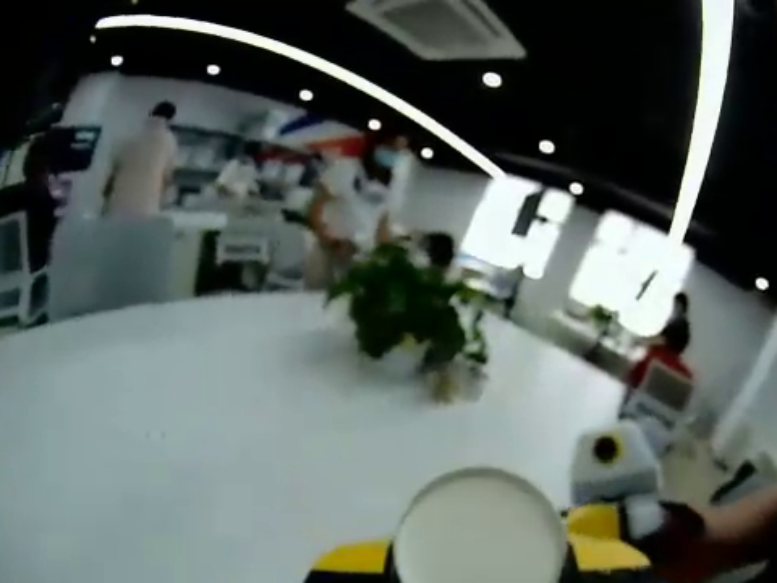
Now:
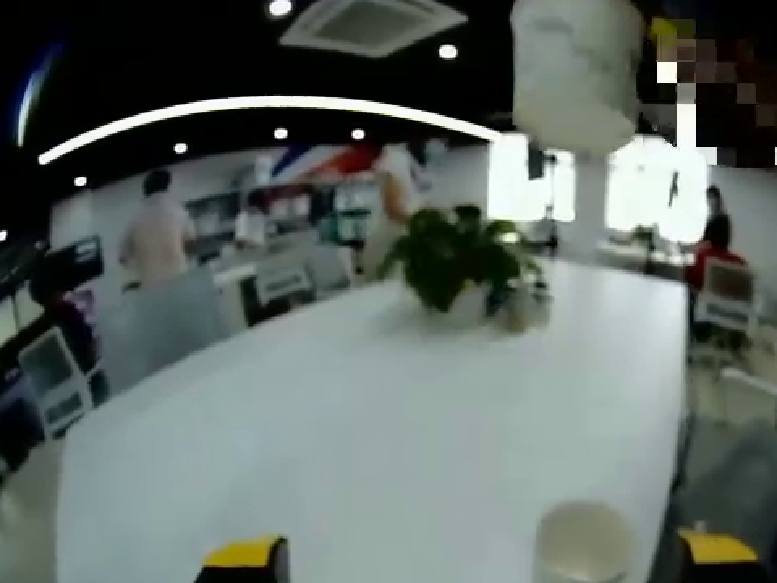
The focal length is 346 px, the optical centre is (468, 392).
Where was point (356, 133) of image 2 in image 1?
[373, 123]
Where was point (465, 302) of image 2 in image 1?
[400, 356]
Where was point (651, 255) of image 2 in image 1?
[602, 339]
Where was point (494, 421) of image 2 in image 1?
[391, 506]
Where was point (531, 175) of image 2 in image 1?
[516, 229]
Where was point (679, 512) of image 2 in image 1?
out of view
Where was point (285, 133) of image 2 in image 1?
[310, 97]
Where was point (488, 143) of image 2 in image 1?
[489, 178]
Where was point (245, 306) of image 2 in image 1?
[200, 260]
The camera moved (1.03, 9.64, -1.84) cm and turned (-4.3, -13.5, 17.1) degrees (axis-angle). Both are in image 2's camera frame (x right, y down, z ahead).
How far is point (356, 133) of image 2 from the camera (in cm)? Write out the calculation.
In image 1: (373, 123)
Lens distortion: too large to triangulate
Estimated depth ≈ 436.6 cm
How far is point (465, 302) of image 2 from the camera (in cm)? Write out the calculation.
In image 1: (400, 356)
Lens distortion: small
With the camera's turn undone = (400, 356) rotated by (4.3, 13.5, -17.1) degrees = (470, 340)
Shift in y = 340 - 302 = 38 px
Pixels from centre = 340 - 392 = -52 px
Depth = (focal length · move down - pixels from centre · move ahead) / shift = (346 · 9.64 - (-52) · (-1.84)) / 38 = (3335.44 - 95.68) / 38 = 3239.76 / 38 = 85.3 cm
